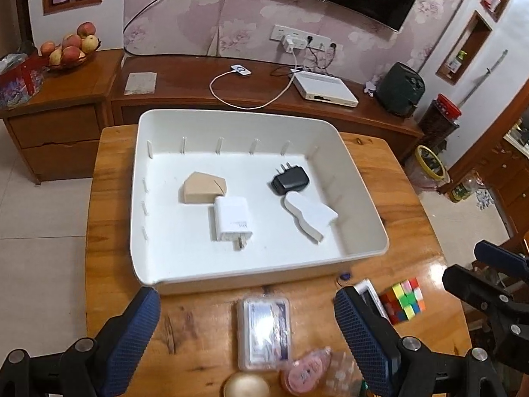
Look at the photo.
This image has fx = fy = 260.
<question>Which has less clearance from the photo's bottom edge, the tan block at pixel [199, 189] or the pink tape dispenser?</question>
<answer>The pink tape dispenser.</answer>
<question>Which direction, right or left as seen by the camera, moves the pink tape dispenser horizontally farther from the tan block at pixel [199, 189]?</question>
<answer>Right.</answer>
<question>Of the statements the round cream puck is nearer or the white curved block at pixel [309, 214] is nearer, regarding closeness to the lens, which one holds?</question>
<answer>The round cream puck is nearer.</answer>
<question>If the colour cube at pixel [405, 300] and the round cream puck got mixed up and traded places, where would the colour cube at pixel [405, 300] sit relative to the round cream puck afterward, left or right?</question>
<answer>Left.</answer>
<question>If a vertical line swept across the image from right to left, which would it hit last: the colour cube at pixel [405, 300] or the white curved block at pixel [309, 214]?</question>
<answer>The white curved block.</answer>
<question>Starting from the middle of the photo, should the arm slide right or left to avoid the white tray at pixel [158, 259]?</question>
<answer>Right.</answer>
